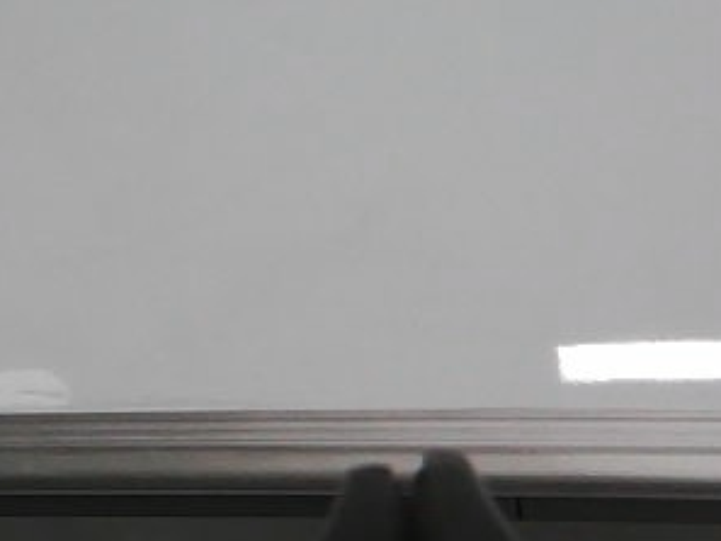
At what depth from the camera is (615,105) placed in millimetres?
307

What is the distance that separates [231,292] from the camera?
0.328 meters

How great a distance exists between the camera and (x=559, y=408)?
0.301 meters

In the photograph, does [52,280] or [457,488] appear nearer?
[457,488]

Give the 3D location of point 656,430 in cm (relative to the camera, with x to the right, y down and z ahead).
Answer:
(7.4, 4.0, 29.4)

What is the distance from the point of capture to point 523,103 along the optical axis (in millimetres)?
313

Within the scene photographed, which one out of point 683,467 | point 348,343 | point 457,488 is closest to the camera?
point 457,488

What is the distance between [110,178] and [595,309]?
141 millimetres

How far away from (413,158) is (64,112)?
10.5cm

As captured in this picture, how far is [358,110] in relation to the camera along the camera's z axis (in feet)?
1.064

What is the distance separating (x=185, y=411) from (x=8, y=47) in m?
0.121

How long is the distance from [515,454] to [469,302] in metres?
0.041

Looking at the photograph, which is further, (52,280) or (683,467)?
(52,280)

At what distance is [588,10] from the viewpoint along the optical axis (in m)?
0.311

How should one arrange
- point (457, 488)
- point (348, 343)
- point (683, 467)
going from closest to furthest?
point (457, 488) < point (683, 467) < point (348, 343)

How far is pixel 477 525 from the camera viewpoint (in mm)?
98

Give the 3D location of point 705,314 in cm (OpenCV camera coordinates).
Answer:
(8.6, 1.1, 29.5)

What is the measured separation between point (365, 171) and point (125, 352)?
8.4 centimetres

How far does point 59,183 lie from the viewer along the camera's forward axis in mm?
344

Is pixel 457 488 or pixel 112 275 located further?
pixel 112 275

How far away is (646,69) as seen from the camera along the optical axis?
30.6 cm

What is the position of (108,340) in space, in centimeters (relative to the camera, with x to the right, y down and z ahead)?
(-7.0, 1.9, 33.5)

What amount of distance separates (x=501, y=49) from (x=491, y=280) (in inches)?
2.46
